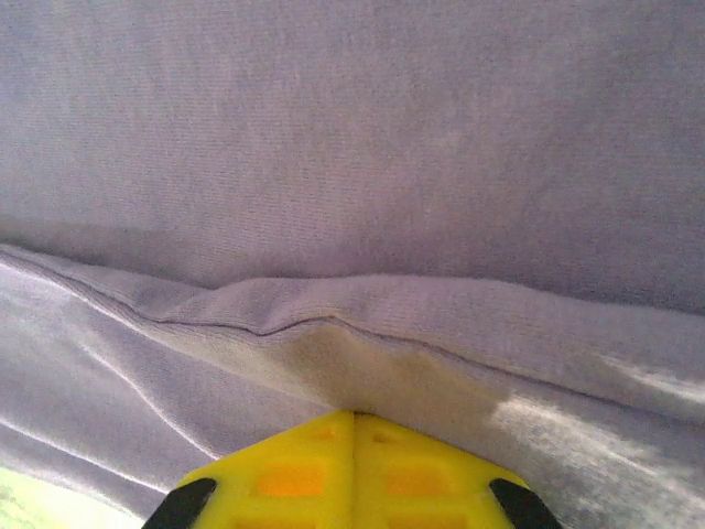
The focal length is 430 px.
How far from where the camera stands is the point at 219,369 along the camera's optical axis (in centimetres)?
9.8

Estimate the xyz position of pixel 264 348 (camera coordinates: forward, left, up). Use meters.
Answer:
(0.081, 0.016, -0.015)

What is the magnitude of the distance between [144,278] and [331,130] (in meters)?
0.056

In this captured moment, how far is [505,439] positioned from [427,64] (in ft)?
0.196

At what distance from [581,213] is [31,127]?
10.7 centimetres

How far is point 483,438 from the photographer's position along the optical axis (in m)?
0.074

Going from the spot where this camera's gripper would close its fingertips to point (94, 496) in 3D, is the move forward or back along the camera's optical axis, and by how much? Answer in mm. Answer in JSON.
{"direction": "forward", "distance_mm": 58}

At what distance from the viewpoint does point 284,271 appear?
0.275ft

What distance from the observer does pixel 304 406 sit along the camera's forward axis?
0.302 feet

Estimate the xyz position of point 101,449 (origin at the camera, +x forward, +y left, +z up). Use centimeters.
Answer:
(12.3, 7.2, -5.2)

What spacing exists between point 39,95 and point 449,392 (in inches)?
3.85

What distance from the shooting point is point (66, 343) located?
11.3 cm

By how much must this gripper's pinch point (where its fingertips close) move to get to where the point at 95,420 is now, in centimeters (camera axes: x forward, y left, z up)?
(2.9, 7.4, -0.7)

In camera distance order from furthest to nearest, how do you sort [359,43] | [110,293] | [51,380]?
[51,380] > [110,293] > [359,43]

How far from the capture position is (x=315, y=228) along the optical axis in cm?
7.6

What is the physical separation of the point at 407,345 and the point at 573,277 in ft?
0.091

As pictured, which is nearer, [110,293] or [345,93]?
[345,93]

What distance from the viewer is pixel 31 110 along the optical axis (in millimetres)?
89

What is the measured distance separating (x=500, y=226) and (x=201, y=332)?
0.061 metres

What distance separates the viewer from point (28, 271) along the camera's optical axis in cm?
10.5

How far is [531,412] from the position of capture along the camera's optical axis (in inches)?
2.60

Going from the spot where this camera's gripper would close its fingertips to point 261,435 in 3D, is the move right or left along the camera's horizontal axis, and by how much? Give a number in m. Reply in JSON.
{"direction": "left", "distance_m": 0.022}

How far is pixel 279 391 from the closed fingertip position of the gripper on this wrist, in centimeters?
1.9

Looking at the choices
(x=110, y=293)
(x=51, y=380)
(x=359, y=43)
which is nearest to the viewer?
(x=359, y=43)

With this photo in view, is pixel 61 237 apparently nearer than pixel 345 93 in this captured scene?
No

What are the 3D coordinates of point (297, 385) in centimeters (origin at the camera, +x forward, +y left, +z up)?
(8.6, 1.1, -2.3)

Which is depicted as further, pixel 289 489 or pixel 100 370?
pixel 100 370
